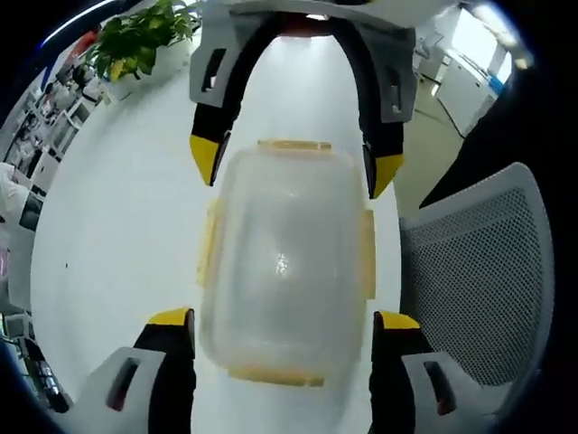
Which of these two is further from the camera: the spot at pixel (144, 240), the spot at pixel (269, 90)?
1: the spot at pixel (269, 90)
2: the spot at pixel (144, 240)
=> 1
Please determine how far apart the spot at pixel (269, 90) and the spot at pixel (320, 268) are.
1: 31.3 cm
2: 7.0 cm
3: 14.8 cm
4: 66.2 cm
=> 1
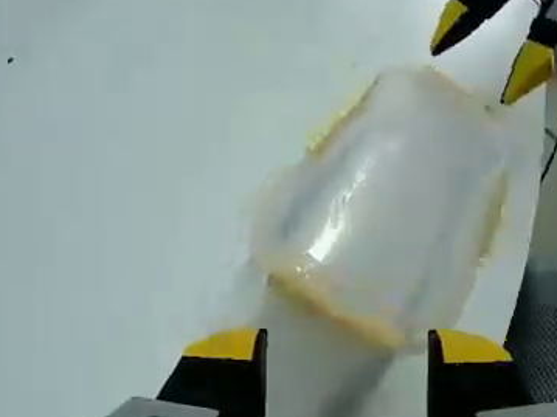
Which of these two is further from the camera: the spot at pixel (84, 258), the white table at (75, 137)?
1: the spot at pixel (84, 258)
2: the white table at (75, 137)
=> 2
Please determine how far apart the white table at (75, 137) and the spot at pixel (280, 400) are.
1: 25.4 cm
2: 15.4 cm
=> 1
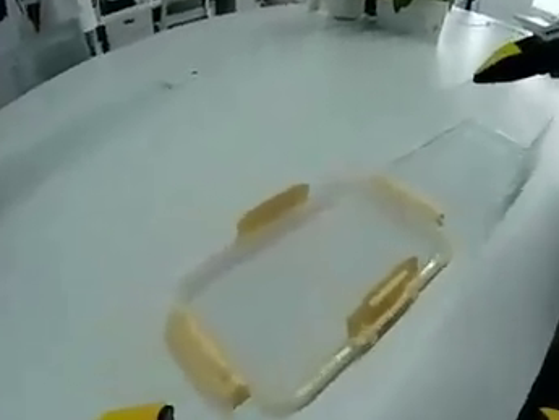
Which of these two is further from the camera: the spot at pixel (459, 412), the wide white table at (169, 161)?
1: the spot at pixel (459, 412)
2: the wide white table at (169, 161)
=> 2
Please determine how far apart the spot at pixel (128, 145) and the wide white table at (169, 161) are.
1: 8.7 cm
2: 17.5 cm
3: 35.6 cm
=> 1
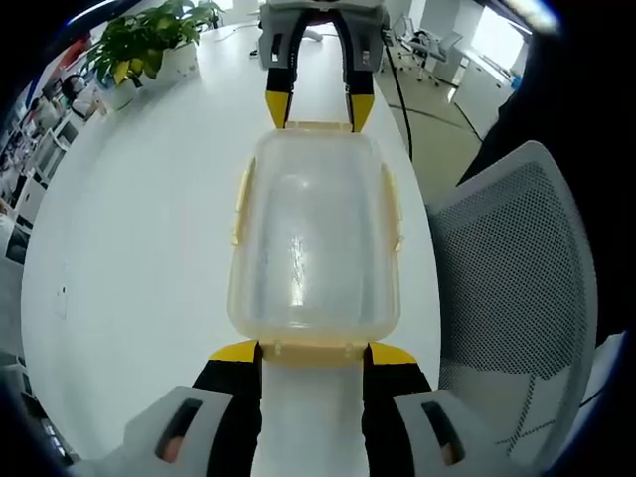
Which of these two is further from the camera: the spot at pixel (283, 102), the white worktop at (139, 230)?
1: the spot at pixel (283, 102)
2: the white worktop at (139, 230)
=> 2
Please determine how far apart the spot at pixel (332, 174) and the white worktop at (139, 230) are.
1: 15.3 cm
2: 25.4 cm
=> 2
